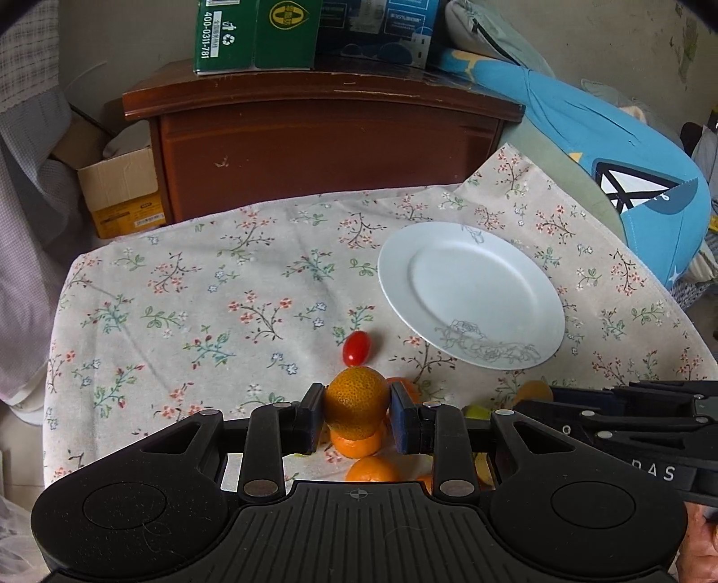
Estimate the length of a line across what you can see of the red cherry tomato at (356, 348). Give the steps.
Actual size ~ 2.1 cm
Edge pixels: (343, 348), (370, 348)
Size in pixels = 370 - 343 = 27 px
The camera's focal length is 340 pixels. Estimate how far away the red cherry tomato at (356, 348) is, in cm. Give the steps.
Depth = focal length * actual size / size in pixels = 340 * 2.1 / 27 = 26.4 cm
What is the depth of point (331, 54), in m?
0.458
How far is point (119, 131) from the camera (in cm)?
49.6
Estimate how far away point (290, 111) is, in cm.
29.6
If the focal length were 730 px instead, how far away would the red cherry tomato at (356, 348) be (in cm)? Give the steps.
Depth = focal length * actual size / size in pixels = 730 * 2.1 / 27 = 56.8 cm
